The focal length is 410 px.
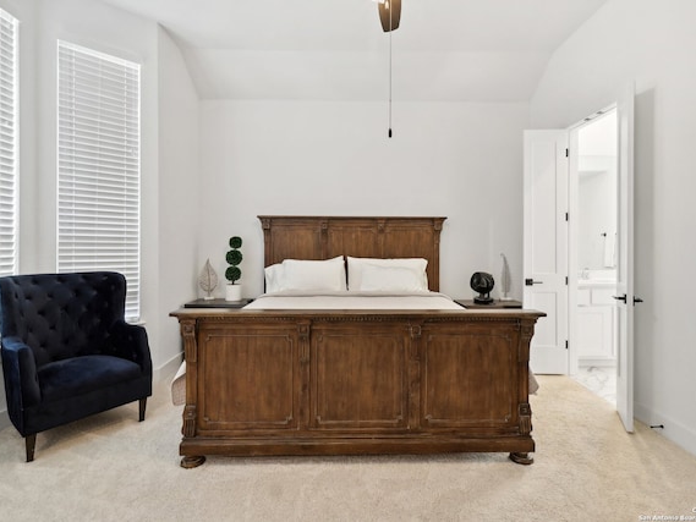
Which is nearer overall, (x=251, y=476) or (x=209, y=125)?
(x=251, y=476)

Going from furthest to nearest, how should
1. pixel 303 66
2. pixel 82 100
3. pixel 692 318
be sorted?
1. pixel 303 66
2. pixel 82 100
3. pixel 692 318

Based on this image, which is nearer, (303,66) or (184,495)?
(184,495)

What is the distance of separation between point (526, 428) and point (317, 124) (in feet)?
12.2

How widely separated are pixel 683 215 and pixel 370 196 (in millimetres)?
2868

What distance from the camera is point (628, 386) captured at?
9.04 ft

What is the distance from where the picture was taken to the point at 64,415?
249 centimetres

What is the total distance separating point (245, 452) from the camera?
227 centimetres

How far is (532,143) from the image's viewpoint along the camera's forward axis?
3.90 m

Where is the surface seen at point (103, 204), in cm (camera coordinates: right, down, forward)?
(-205, -47, 342)

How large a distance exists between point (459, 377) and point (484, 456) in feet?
1.68

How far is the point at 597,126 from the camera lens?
15.1ft

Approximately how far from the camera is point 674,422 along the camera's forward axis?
2572 mm

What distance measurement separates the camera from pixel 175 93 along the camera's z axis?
158 inches

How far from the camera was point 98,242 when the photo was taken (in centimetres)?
340

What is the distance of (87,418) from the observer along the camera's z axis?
9.67 feet

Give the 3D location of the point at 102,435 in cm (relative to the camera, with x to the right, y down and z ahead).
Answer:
(-161, 114, 267)

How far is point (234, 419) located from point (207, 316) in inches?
24.1

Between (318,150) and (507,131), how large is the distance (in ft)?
7.20

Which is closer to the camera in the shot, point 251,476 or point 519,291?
point 251,476

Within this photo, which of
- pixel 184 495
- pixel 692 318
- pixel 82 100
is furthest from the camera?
pixel 82 100

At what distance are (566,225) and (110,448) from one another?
4124mm

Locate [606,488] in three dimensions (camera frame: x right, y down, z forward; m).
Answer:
(1.32, 1.16, 2.06)
